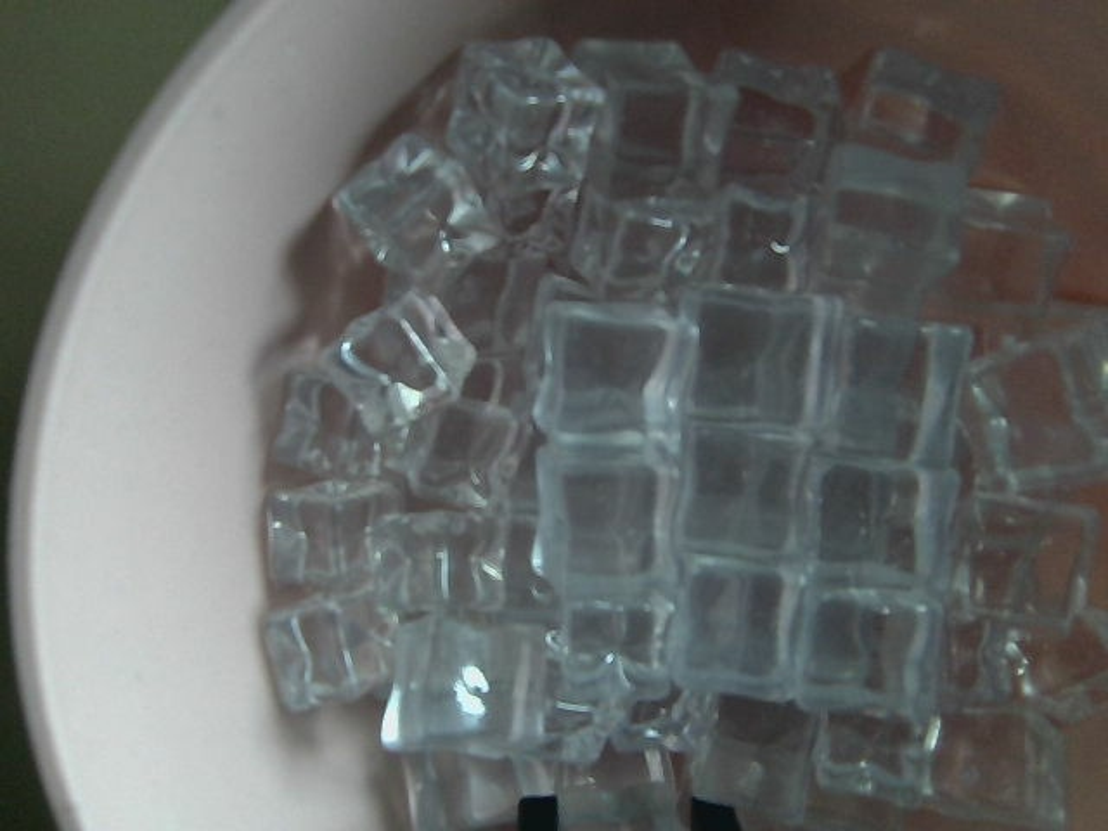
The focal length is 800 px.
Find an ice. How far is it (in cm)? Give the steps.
Position in the image: (317, 523)
Edge pixels: (334, 480), (334, 582)
Apparent size = 582 - 480 = 102 px
True size: about 1.9 cm
Distance = focal length * true size / apparent size = 800 * 1.9 / 102 = 14.9 cm
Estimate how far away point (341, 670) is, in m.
0.144
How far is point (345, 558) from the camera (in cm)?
14.7
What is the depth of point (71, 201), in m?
0.181
